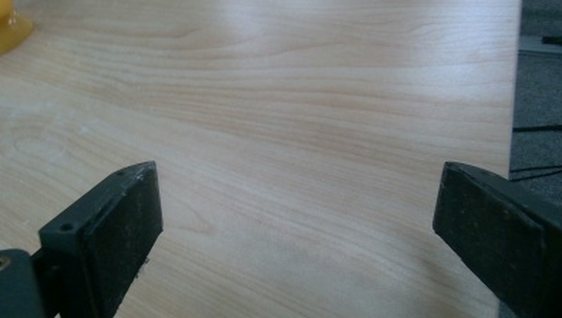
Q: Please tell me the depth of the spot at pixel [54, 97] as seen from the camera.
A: 20.8 cm.
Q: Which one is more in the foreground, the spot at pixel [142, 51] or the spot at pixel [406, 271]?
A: The spot at pixel [406, 271].
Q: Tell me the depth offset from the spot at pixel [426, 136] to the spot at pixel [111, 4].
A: The gap is 15.1 cm.
